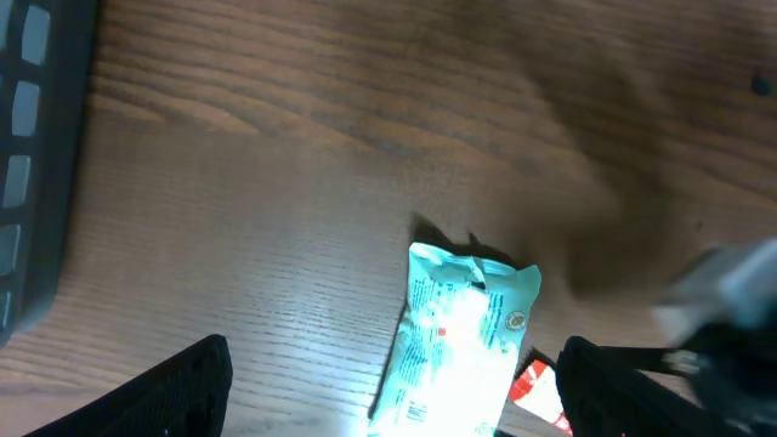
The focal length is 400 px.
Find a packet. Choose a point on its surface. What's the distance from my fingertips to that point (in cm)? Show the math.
Where the fingertips would meet: pixel (387, 358), depth: about 9.5 cm
Packet: pixel (461, 334), depth: about 23.4 cm
Ahead = object depth - fingertip depth = 23.4 - 9.5 = 13.9 cm
Right of the fingertips: about 4.3 cm
Down from the fingertips: about 3.5 cm
Straight-line distance = sqrt(ahead^2 + right^2 + down^2) = sqrt(13.9^2 + 4.3^2 + 3.5^2) = 15.0 cm
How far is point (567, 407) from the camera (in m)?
0.090
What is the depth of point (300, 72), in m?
0.245
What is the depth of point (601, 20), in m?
0.244
